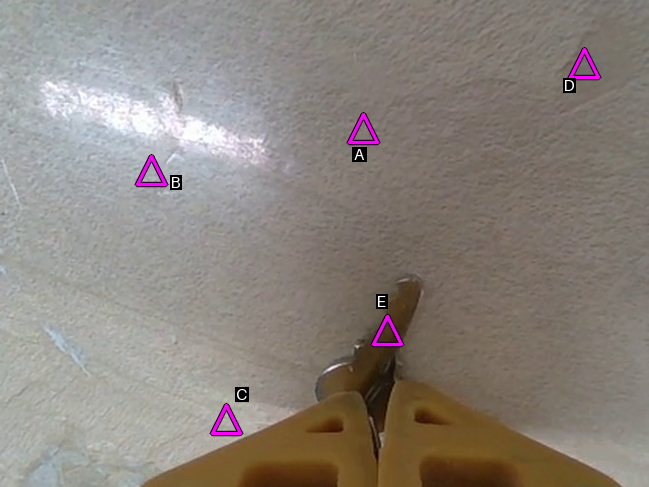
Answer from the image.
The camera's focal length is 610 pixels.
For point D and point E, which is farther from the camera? point E
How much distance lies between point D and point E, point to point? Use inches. 1.8
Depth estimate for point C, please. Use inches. 4.2
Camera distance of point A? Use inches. 2.9
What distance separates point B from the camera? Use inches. 3.2
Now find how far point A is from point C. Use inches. 2.3
